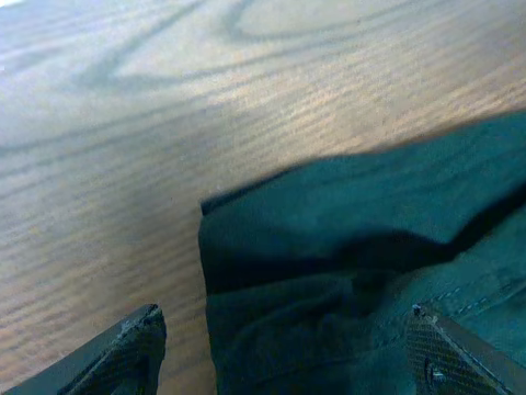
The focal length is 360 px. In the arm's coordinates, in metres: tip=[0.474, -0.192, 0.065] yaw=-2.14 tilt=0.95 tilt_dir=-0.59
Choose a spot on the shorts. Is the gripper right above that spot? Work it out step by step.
Shorts: at (374, 252)
Where the gripper would land: (280, 345)
Gap right in the picture: about 0.044 m
Gap up in the picture: about 0.042 m
Picture right, in the arm's axes = (cos(yaw), sin(yaw)) = (cos(-2.14), sin(-2.14)) = (-0.539, -0.842)
Picture up, in the arm's axes = (-sin(yaw), cos(yaw)) = (0.842, -0.539)
Move = gap right * picture right + gap up * picture up = 0.044 * (-0.539, -0.842) + 0.042 * (0.842, -0.539) = (0.012, -0.060) m
New position = tip + move = (0.474, -0.192) + (0.012, -0.060) = (0.486, -0.252) m
Length of the move = sqrt(0.012^2 + (-0.060)^2) = 0.061 m
Lined up (within 0.02 m)? 0.061 >= 0.02, so no
